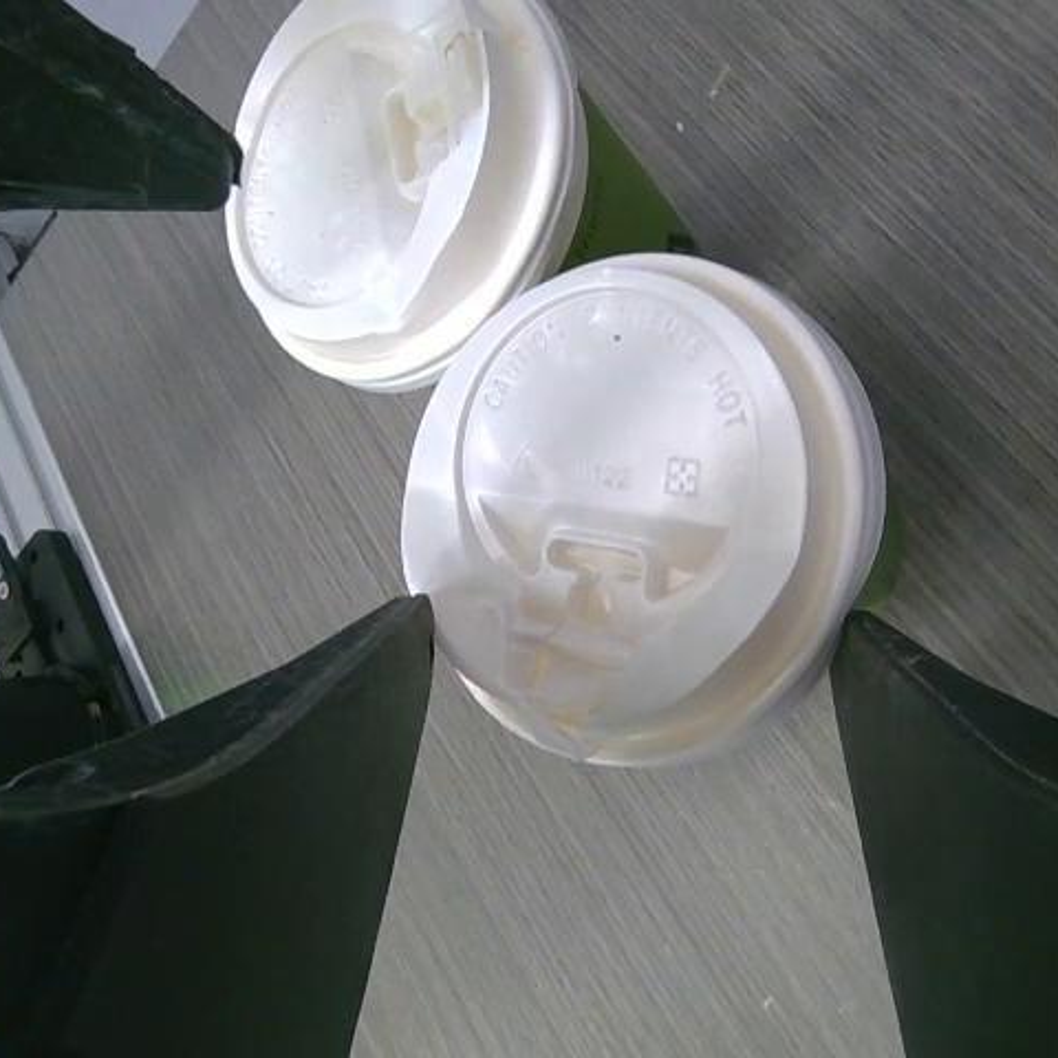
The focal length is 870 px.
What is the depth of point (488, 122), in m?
0.155
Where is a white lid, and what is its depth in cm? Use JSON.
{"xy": [605, 512], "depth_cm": 14.3}
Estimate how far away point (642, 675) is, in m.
0.134
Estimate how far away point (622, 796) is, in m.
0.267
